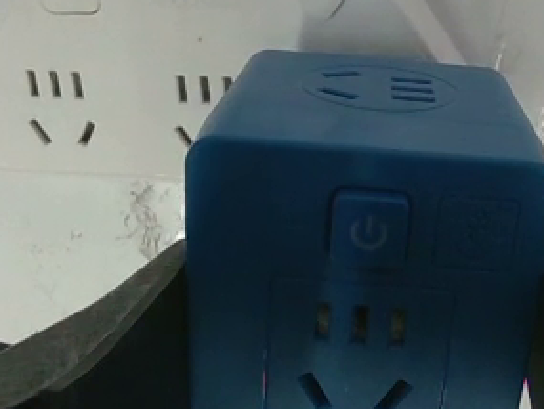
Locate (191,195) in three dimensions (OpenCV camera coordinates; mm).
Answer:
(-12, -1, 119)

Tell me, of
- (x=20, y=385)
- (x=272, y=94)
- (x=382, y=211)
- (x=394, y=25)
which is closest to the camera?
(x=20, y=385)

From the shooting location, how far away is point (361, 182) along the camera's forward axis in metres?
0.114

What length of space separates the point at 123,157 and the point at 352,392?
4.38 inches

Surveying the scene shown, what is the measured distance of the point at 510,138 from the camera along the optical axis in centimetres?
11.9

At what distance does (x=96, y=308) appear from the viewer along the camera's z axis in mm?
112

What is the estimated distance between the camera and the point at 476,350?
4.83 inches

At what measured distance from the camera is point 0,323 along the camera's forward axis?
275 millimetres

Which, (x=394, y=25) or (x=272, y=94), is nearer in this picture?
(x=272, y=94)

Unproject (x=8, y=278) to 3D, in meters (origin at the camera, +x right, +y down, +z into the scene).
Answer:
(-0.088, 0.024, 0.269)

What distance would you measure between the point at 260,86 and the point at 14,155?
10.8 centimetres

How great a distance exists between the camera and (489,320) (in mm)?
120

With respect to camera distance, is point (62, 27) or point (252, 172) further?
point (62, 27)

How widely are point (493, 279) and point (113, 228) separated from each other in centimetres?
16.3

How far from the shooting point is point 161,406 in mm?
119

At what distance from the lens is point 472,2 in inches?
8.24

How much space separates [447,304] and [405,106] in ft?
0.118

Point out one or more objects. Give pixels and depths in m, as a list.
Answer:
- blue cube (371, 193): 0.114 m
